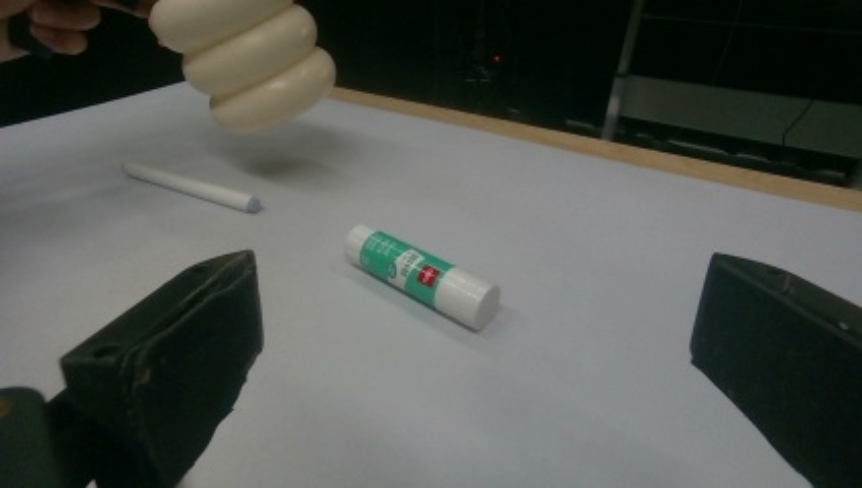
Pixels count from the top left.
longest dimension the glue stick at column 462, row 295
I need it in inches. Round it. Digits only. 4
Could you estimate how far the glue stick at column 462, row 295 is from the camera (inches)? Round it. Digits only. 9
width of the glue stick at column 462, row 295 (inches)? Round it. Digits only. 1
